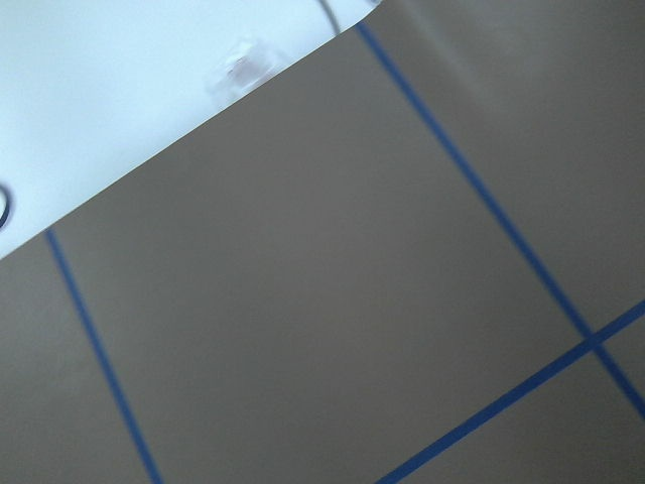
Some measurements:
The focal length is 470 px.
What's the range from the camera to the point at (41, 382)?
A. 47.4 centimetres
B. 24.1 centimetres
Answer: A
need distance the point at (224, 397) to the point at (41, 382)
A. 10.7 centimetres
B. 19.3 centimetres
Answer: B
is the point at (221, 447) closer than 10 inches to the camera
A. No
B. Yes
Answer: A
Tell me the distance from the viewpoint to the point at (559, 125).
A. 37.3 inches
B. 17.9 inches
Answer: B
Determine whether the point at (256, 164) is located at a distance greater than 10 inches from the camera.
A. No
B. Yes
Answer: B
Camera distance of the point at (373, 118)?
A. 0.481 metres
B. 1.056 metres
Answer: A
